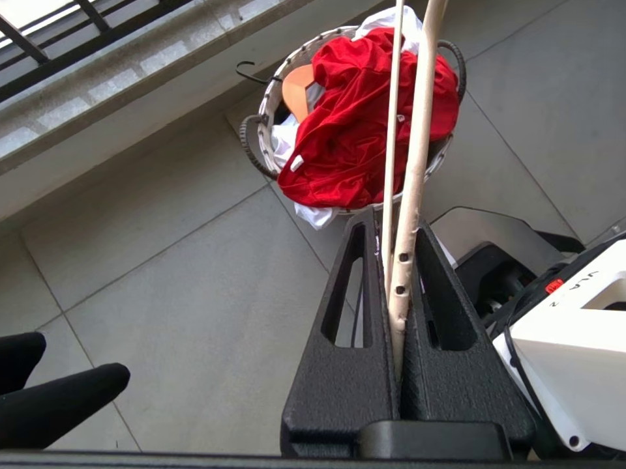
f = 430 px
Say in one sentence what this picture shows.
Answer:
A black gripper with pale rods between its jaws points toward a basket of red and white fabric on a grey tiled floor.
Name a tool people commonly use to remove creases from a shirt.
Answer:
A clothes iron
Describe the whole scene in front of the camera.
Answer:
A light woven basket holding bright red and white fabric sits on a grey tiled floor, next to a low ledge with dark metal bars. Black gripper jaws reach in from the bottom of the view, with two pale, thin rods running up from between them. A white and black piece of equipment is at the right edge.
What's the as-the-crow-flies distance from the spot at pixel x=497, y=273 to the laundry basket at x=266, y=113? Answer in a sentence.
Answer:
The Euclidean distance from the spot at pixel x=497, y=273 to the laundry basket at x=266, y=113 measures 55.8cm.
Is the laundry basket at x=266, y=113 nearer the camera than the spot at pixel x=212, y=298, or is it the reverse? Answer in a sentence.
Answer:
Of the laundry basket at x=266, y=113 and the spot at pixel x=212, y=298, the shallower in depth is the laundry basket at x=266, y=113.
How far is the spot at pixel x=497, y=273 from me, looking through this camera? Answer in a sentence.
Answer:
From where the picture was taken, the spot at pixel x=497, y=273 is about 83.6cm away.
In terms of distance from the camera, does the spot at pixel x=460, y=245 exceed the spot at pixel x=512, y=60? Answer yes or no.
Answer:
No
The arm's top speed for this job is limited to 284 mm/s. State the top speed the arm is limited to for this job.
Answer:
284 mm/s
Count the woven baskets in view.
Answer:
There is one woven basket.
